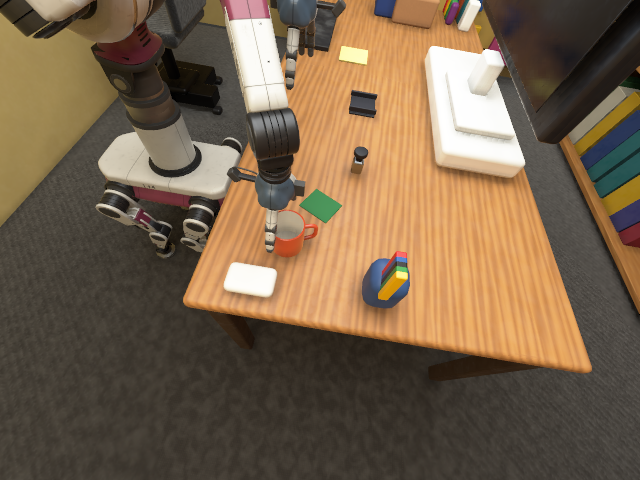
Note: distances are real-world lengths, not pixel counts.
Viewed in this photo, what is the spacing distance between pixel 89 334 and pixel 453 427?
66.43 inches

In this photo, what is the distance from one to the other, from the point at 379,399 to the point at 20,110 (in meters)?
2.365

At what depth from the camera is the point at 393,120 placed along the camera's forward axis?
1065 millimetres

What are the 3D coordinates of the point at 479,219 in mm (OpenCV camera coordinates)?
(497, -64, 852)

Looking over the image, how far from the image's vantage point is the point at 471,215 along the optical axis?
85.7 centimetres

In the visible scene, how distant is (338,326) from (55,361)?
1.344 metres

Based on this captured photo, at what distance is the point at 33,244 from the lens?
1439mm

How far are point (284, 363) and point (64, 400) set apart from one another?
89.7 centimetres

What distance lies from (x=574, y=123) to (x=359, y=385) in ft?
3.922

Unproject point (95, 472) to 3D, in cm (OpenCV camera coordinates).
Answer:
(-83.6, 86.6, 101.8)

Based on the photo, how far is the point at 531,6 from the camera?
783 millimetres

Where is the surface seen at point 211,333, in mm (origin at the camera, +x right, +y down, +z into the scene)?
(-517, 445, 1302)

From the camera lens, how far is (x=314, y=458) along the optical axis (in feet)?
3.611

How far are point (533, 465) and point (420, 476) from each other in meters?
0.503

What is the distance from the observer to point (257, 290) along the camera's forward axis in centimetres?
64.0

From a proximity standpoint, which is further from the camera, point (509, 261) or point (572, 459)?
point (572, 459)

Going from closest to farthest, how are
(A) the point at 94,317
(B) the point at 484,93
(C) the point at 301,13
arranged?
(C) the point at 301,13 < (B) the point at 484,93 < (A) the point at 94,317

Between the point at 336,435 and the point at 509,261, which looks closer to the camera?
the point at 509,261

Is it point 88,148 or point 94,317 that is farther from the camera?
point 88,148

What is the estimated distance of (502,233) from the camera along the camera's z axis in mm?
833

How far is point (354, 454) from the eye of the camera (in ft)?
3.674

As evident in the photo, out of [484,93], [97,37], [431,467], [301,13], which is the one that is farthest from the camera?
[431,467]

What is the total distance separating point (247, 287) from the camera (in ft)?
2.101
